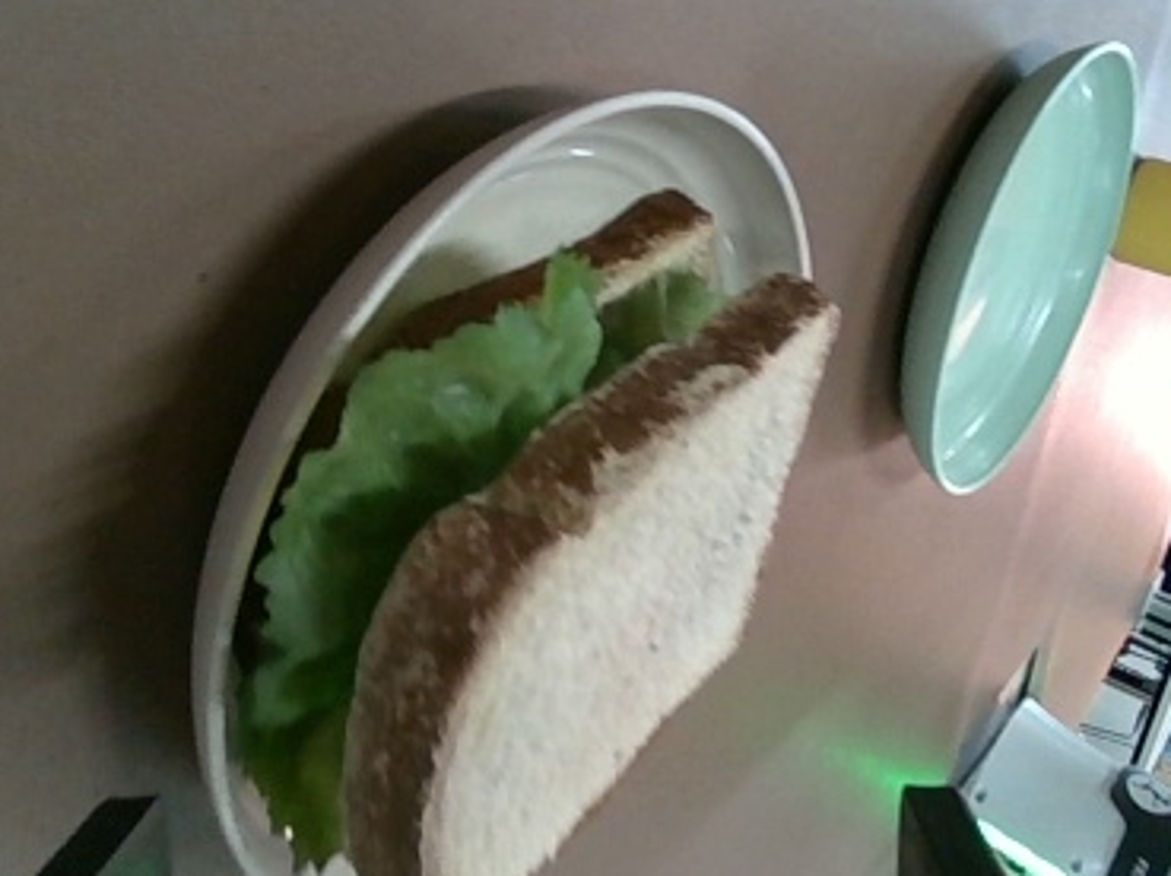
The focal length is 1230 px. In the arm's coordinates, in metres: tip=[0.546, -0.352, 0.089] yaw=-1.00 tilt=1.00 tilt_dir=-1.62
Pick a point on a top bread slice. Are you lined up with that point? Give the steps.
Top bread slice: at (566, 601)
Where the gripper would land if lowered straight down: (219, 592)
Error right in the picture ≈ 0.033 m
Error up in the picture ≈ 0.000 m
Picture right, in the arm's axes = (cos(yaw), sin(yaw)) = (cos(-1.00), sin(-1.00)) = (0.540, -0.841)
Picture up, in the arm's axes = (-sin(yaw), cos(yaw)) = (0.841, 0.540)
Move = error right * picture right + error up * picture up = 0.033 * (0.540, -0.841) + 0.000 * (0.841, 0.540) = (0.018, -0.028) m
Target = tip + move = (0.546, -0.352) + (0.018, -0.028) = (0.564, -0.380) m
Length of the move = sqrt(0.018^2 + (-0.028)^2) = 0.033 m
Lined up (within 0.02 m)? 0.033 >= 0.02, so no
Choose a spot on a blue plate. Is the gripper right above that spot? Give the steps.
Blue plate: at (1017, 252)
Where the gripper would land if lowered straight down: (219, 592)
Error right in the picture ≈ 0.416 m
Error up in the picture ≈ -0.133 m (as if seen from straight overhead; perspective puts the point's pixel above the landing spot)
Picture right, in the arm's axes = (cos(yaw), sin(yaw)) = (cos(-1.00), sin(-1.00)) = (0.540, -0.841)
Picture up, in the arm's axes = (-sin(yaw), cos(yaw)) = (0.841, 0.540)
Move = error right * picture right + error up * picture up = 0.416 * (0.540, -0.841) + (-0.133) * (0.841, 0.540) = (0.113, -0.422) m
Target = tip + move = (0.546, -0.352) + (0.113, -0.422) = (0.659, -0.774) m
Length of the move = sqrt(0.113^2 + (-0.422)^2) = 0.437 m
Lined up (within 0.02 m)? 0.437 >= 0.02, so no
